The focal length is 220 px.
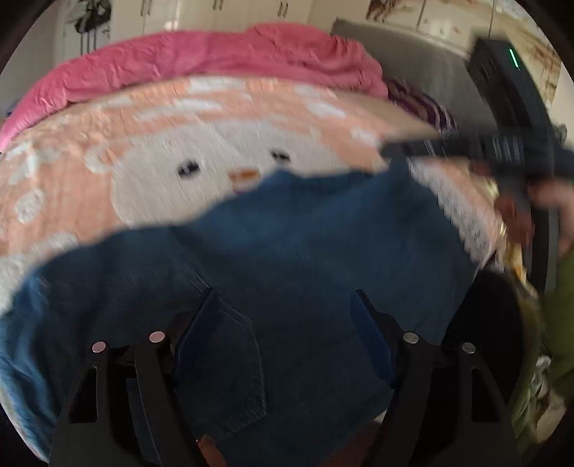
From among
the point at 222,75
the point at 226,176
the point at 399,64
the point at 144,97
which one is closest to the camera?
the point at 226,176

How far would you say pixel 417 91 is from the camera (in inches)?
37.24

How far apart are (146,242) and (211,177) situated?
11.1 cm

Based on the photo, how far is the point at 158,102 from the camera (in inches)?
13.76

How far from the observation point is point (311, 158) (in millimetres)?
282

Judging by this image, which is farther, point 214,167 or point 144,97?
point 144,97

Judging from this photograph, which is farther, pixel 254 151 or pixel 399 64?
pixel 399 64

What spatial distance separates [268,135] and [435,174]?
1.100 ft

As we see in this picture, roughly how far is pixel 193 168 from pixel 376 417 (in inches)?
10.95

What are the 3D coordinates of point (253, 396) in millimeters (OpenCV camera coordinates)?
(-17, 86, 96)

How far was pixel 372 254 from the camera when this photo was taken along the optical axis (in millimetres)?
173

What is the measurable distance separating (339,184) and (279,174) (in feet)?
0.21

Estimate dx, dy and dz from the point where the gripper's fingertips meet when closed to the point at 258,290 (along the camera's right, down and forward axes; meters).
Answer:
(-0.016, -0.002, 0.002)

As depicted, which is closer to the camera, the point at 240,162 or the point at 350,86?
the point at 240,162

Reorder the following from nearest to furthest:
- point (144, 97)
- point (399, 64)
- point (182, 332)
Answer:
1. point (182, 332)
2. point (144, 97)
3. point (399, 64)

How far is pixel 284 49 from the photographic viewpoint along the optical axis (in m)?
0.63

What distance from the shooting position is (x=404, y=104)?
919mm

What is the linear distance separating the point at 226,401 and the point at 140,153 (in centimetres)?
27.9

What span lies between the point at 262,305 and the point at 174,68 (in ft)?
2.65

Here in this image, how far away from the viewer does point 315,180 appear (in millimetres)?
207

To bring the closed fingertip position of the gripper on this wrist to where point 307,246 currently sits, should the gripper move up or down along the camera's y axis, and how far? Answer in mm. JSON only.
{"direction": "up", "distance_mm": 28}

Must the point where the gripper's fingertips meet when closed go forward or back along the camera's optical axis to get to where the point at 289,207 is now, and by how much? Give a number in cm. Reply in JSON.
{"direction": "forward", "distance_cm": 4.6}

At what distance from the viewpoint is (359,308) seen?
96 mm

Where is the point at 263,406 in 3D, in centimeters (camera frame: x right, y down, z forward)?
(-1.2, 9.2, 9.4)

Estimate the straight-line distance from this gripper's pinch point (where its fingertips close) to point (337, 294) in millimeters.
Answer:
39

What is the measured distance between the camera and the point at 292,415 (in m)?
0.09

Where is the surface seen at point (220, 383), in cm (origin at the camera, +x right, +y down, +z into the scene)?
(-3.4, 7.8, 9.5)
